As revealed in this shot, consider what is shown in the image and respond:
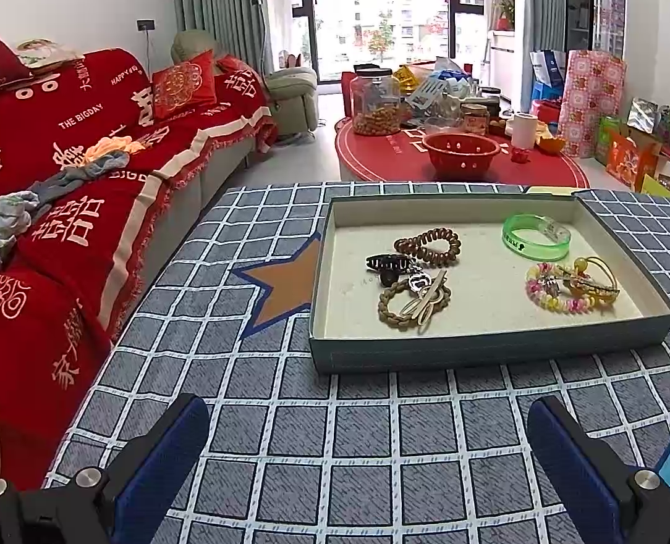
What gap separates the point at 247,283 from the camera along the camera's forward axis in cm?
35.1

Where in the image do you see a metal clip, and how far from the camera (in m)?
(569,286), 0.289 m

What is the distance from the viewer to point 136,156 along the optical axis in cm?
115.4

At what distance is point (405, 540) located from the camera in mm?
155

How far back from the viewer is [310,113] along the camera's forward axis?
2.395m

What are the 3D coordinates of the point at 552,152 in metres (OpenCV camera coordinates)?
(0.624, -0.358, 0.940)

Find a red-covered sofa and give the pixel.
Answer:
(14, 163)

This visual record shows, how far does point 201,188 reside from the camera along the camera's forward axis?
4.735ft

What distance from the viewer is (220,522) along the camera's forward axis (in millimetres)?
171

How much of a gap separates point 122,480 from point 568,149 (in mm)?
2783

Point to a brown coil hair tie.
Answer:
(426,242)

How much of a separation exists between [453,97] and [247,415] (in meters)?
1.246

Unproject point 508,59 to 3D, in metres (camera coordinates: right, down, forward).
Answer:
(1.759, -2.255, 3.240)

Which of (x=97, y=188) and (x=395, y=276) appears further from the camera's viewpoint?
(x=97, y=188)

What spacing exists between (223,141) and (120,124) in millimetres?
580

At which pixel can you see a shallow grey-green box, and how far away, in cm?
[484, 347], 22.9 cm

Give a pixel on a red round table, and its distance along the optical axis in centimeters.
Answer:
[383, 159], 93.6 centimeters

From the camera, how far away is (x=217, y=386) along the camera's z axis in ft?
0.829

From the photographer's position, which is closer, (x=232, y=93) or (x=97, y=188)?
(x=97, y=188)

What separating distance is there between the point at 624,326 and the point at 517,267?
4.85 inches

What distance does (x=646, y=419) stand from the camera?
178 mm

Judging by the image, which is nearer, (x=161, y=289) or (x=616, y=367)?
(x=616, y=367)

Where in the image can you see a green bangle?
[537,237]
